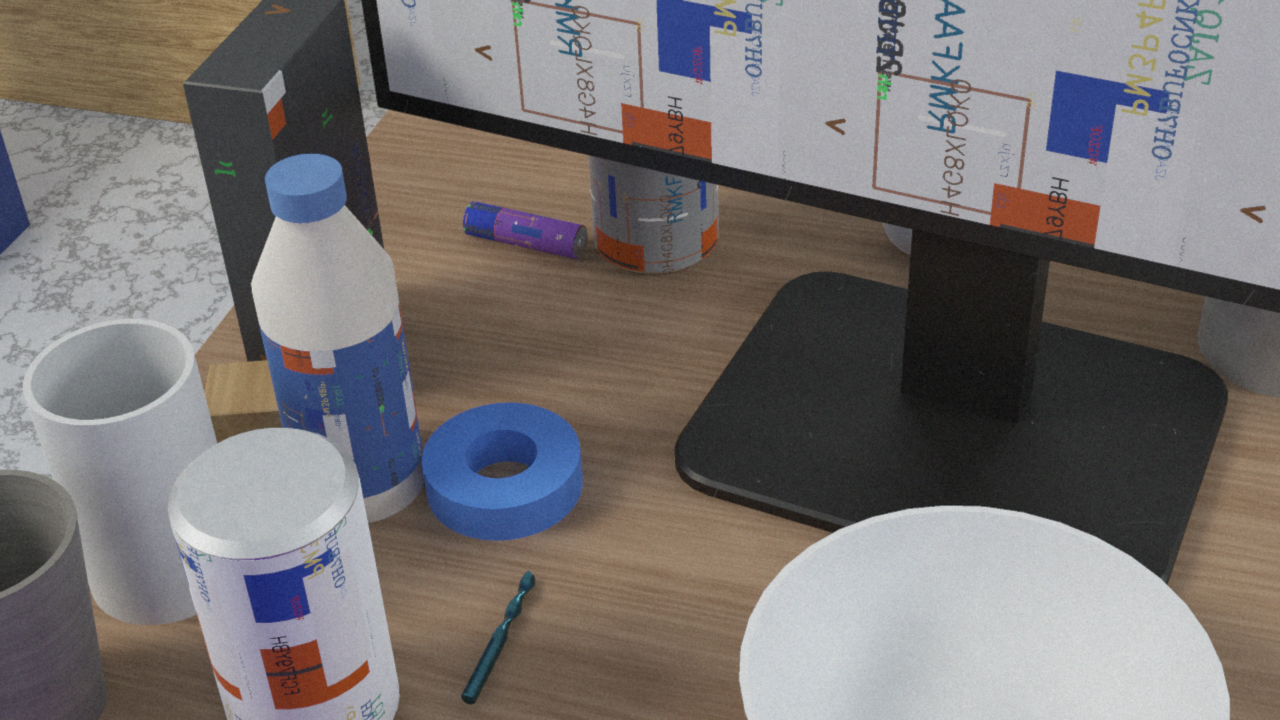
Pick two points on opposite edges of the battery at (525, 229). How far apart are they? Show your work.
Physical size: about 6.8 cm
Opposite edges: (464, 216), (585, 243)
Size in the image = sqrt((585 - 464)^2 + (243 - 216)^2) = 124 px
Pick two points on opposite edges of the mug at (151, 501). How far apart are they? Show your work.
Physical size: about 12.7 cm
Opposite edges: (92, 325), (190, 616)
Size in the image = sqrt((190 - 92)^2 + (616 - 325)^2) = 307 px
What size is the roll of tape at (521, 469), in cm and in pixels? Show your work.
Physical size: about 6.9 cm
Opposite edges: (424, 478), (581, 464)
Size in the image = sqrt((581 - 424)^2 + (478 - 464)^2) = 158 px
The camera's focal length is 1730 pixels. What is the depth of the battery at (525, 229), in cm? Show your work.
Depth = focal length * physical size / size in the image = 1730 * 6.8 / 124 = 94.9 cm
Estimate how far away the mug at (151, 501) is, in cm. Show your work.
Depth = focal length * physical size / size in the image = 1730 * 12.7 / 307 = 71.6 cm
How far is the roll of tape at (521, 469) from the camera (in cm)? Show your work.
Depth = focal length * physical size / size in the image = 1730 * 6.9 / 158 = 75.6 cm
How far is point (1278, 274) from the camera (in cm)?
66.6
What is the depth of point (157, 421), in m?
0.660
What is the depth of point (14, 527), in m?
0.665
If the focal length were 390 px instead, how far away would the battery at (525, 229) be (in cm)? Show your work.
Depth = focal length * physical size / size in the image = 390 * 6.8 / 124 = 21.4 cm
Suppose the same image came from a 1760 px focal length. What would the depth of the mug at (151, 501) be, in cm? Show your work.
Depth = focal length * physical size / size in the image = 1760 * 12.7 / 307 = 72.8 cm
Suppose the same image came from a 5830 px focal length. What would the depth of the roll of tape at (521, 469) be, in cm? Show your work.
Depth = focal length * physical size / size in the image = 5830 * 6.9 / 158 = 254.6 cm
